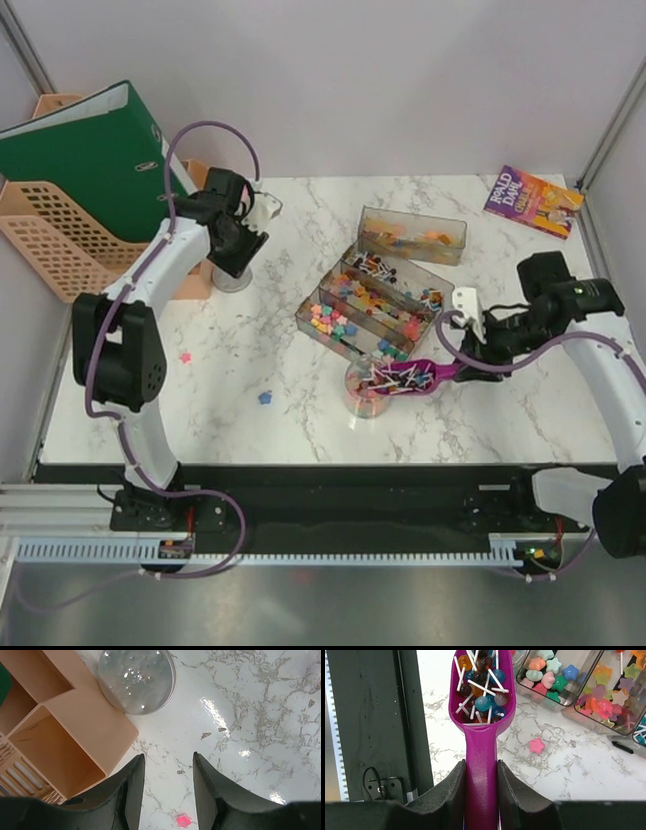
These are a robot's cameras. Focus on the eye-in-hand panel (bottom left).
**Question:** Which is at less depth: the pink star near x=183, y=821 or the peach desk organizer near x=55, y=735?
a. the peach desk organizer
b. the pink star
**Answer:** a. the peach desk organizer

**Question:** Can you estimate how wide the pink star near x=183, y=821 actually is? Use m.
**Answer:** 0.022 m

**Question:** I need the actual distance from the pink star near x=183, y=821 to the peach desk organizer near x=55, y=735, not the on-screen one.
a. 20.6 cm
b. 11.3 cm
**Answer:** a. 20.6 cm

